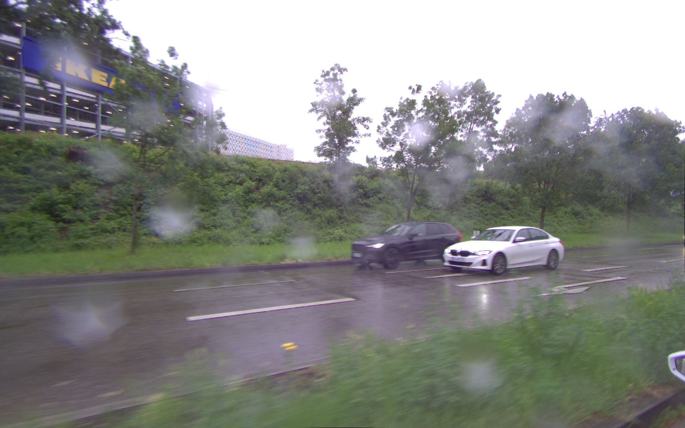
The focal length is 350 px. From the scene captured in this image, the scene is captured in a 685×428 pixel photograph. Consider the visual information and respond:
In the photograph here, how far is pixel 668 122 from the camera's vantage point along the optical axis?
32366 millimetres

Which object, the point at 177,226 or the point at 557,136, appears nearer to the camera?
the point at 177,226

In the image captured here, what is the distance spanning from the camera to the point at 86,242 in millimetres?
15202

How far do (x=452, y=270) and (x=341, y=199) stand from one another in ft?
54.1

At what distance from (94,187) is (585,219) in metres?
45.9

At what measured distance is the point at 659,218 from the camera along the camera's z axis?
48.6 metres

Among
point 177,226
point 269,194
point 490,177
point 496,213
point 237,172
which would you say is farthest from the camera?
point 490,177

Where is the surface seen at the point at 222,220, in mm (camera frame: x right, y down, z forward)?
(-7122, 241, 20445)

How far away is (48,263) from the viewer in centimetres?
1110

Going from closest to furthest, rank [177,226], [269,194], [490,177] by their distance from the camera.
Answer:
1. [177,226]
2. [269,194]
3. [490,177]

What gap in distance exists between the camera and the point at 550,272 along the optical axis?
1195 centimetres

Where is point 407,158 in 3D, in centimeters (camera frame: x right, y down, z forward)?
(355, -317, 1984)

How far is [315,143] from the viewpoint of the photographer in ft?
83.6

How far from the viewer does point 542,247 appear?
467 inches

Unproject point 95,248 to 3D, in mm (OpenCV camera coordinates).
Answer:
(-10432, 1295, 14707)

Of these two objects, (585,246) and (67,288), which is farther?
(585,246)

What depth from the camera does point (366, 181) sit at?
31.3 m

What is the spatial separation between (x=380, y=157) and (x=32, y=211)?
17.1 meters

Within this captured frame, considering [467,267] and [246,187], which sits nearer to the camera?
[467,267]

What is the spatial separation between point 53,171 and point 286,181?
1359cm

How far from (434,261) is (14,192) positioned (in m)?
20.1

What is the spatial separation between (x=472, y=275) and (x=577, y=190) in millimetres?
21297

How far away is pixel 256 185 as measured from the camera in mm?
25378
